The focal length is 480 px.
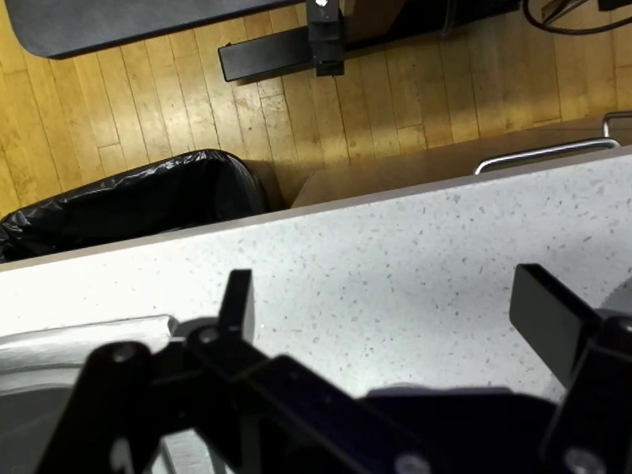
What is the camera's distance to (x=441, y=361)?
277mm

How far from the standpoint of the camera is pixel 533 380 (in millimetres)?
276

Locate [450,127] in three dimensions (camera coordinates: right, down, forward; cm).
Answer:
(29.4, -24.1, 107.6)

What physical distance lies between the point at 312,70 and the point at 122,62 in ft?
1.40

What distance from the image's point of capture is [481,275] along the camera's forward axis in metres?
0.27

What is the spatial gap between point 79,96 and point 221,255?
1.00 m

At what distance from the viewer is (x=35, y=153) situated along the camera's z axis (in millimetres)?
1119

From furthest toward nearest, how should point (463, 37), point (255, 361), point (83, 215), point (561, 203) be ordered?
point (463, 37) → point (83, 215) → point (561, 203) → point (255, 361)

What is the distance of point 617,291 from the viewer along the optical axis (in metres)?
0.27

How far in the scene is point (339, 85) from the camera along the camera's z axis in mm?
1061

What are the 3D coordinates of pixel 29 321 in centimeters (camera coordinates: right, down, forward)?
(-17.3, 5.1, 28.3)

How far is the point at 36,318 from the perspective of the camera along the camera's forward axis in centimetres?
28.2

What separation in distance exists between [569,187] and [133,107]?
40.38 inches

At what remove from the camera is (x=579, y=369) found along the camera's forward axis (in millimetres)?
99

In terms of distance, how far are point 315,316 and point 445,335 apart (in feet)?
0.24

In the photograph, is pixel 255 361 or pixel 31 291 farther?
pixel 31 291

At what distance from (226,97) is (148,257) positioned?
34.25 inches

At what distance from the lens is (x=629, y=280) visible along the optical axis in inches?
10.57

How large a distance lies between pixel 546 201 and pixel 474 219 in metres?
0.04

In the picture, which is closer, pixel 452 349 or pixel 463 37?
pixel 452 349

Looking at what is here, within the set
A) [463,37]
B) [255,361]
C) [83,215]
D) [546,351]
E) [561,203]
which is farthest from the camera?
[463,37]

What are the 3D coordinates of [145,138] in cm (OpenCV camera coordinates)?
(-39.6, -22.8, 109.9)

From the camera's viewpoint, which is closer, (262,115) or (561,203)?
(561,203)
